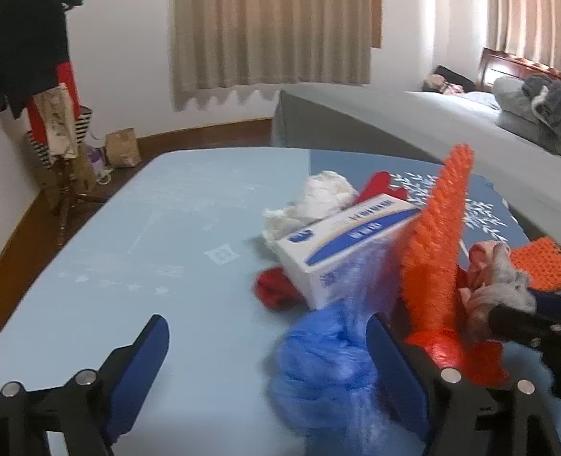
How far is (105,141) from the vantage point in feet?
5.625

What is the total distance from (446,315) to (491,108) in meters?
2.331

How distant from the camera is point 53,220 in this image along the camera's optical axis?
1.249 meters

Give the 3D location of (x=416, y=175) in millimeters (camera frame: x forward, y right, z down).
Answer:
(418, 213, -83)

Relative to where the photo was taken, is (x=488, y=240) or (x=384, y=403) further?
(x=488, y=240)

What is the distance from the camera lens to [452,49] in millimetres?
2264

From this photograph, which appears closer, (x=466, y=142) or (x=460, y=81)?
(x=466, y=142)

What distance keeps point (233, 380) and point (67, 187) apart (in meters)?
1.426

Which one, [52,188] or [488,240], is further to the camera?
[52,188]

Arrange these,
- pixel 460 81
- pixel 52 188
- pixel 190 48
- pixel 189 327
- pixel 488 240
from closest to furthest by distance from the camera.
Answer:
pixel 189 327
pixel 488 240
pixel 52 188
pixel 190 48
pixel 460 81

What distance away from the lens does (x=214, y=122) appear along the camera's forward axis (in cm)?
202.5

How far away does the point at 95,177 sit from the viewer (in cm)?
158.0

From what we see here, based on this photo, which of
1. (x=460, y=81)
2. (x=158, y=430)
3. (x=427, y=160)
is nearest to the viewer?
(x=158, y=430)

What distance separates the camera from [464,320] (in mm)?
150

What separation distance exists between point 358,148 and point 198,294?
3.248 feet

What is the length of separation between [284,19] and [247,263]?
209.1 centimetres

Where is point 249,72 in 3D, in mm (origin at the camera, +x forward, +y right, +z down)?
(1825, -202, -1088)

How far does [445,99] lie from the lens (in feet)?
5.566

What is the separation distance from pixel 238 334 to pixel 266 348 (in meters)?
0.023

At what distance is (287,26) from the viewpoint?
1728mm

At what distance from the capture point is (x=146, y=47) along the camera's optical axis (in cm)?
152.1

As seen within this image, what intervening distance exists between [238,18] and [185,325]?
205.8 cm

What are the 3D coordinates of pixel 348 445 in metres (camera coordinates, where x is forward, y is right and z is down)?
(0.121, 0.038, 0.115)
